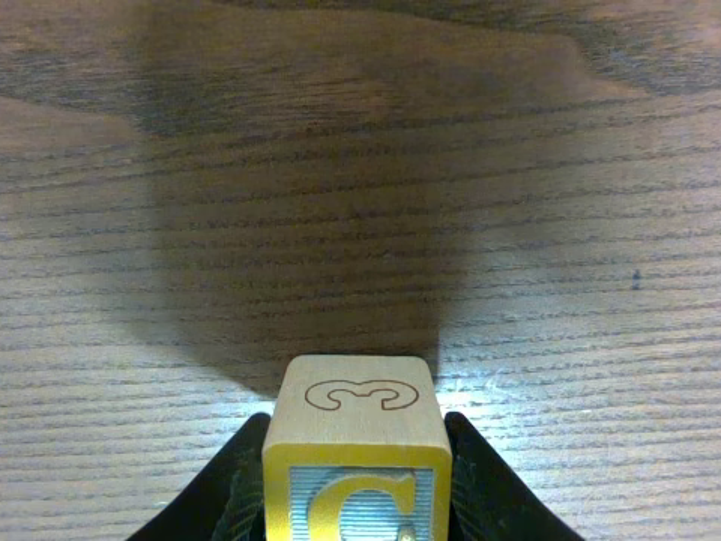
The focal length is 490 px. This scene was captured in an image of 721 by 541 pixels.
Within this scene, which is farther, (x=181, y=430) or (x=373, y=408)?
(x=181, y=430)

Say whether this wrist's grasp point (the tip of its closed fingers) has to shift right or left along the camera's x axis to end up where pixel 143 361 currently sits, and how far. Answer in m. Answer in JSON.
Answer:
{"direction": "left", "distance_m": 0.042}

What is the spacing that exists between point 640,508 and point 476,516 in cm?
8.4

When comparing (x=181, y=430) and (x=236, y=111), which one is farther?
(x=181, y=430)

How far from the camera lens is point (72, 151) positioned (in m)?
0.087

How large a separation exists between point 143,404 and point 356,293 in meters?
0.053

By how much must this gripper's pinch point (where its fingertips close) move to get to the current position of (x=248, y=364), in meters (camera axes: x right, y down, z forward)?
(-0.020, -0.014, 0.008)

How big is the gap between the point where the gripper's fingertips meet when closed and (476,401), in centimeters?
3.3

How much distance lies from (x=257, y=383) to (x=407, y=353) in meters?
0.033

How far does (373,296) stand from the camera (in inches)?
3.92

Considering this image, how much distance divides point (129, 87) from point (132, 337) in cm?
4.9

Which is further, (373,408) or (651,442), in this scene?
(651,442)

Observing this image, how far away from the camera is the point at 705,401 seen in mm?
112

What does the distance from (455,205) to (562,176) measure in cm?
2.1

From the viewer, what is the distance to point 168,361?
102mm

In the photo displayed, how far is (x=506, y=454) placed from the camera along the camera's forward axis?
11.4 centimetres

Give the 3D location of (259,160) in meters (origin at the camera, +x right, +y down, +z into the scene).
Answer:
(-0.019, -0.020, 0.090)

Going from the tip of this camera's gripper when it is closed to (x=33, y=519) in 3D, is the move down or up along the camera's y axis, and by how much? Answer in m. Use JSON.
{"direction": "down", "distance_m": 0.026}

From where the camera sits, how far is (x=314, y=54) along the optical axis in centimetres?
8.4

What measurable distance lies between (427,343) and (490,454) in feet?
0.101

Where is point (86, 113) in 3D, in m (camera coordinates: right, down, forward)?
(-0.049, -0.028, 0.085)

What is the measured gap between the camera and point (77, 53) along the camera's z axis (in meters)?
0.082

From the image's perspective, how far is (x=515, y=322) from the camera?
0.103 meters

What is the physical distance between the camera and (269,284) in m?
0.098

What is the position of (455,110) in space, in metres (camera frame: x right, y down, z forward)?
(0.017, -0.029, 0.089)
